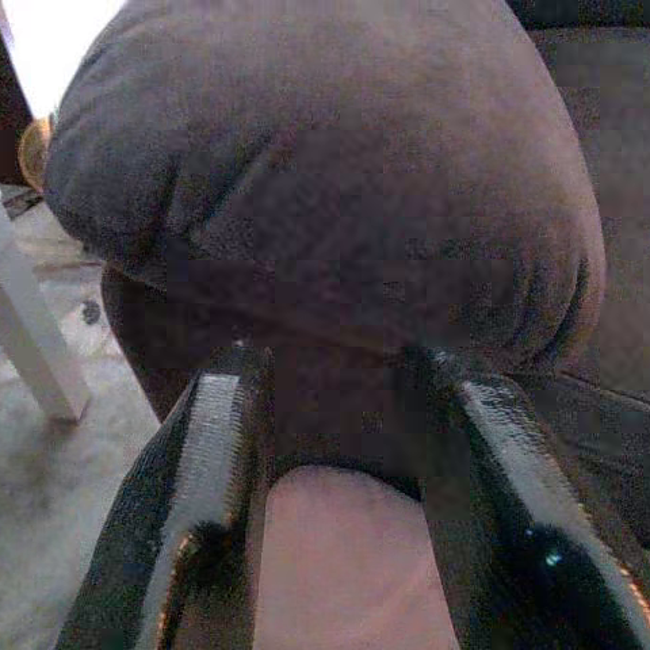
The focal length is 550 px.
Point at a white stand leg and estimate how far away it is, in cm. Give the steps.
Location: (8, 301)
Opposite edges: (7, 353), (54, 324)
Span in the image = √((54 - 7)² + (353 - 324)²) = 55 px
Actual span ≈ 6.7 cm
Depth = focal length · actual span / span in the image = 550 · 6.7 / 55 = 67.0 cm
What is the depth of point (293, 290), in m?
0.231
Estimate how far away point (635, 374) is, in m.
0.328
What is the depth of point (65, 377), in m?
0.772
